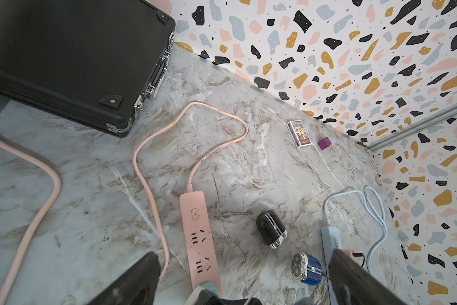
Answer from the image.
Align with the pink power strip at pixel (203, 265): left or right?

left

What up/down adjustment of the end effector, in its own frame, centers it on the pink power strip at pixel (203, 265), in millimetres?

down: 184 mm

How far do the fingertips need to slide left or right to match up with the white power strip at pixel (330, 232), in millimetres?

right: 227 mm

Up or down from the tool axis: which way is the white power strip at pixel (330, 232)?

down

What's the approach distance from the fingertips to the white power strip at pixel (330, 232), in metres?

0.264 m

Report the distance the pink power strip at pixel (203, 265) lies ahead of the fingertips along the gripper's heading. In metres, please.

0.119 m

